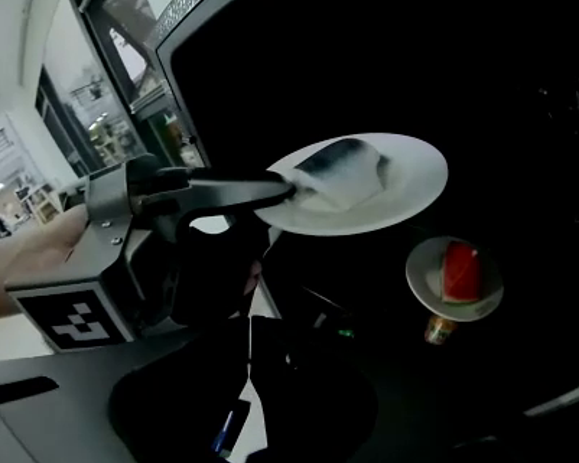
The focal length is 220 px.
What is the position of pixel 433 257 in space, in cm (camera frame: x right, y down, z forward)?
(22.0, 4.2, 31.2)

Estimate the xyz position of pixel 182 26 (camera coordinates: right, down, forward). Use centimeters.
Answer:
(-6.8, -14.0, 9.9)

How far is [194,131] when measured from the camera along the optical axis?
177 millimetres

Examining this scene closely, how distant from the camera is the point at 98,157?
183.8 centimetres

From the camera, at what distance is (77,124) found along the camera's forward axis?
1.514m

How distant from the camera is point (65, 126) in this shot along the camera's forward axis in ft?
4.844

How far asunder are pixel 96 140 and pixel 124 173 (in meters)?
2.575

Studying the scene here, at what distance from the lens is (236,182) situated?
0.132 meters

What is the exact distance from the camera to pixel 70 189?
113 mm

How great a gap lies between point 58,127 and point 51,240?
128.18 inches

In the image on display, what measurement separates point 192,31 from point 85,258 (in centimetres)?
15.2

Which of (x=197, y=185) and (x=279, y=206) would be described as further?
(x=279, y=206)

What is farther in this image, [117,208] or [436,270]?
[436,270]

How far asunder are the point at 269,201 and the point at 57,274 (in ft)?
0.413

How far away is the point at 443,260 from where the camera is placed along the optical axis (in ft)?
0.963

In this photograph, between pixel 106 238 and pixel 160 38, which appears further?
pixel 160 38

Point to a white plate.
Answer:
[392,181]

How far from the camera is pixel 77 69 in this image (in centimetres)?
93.2
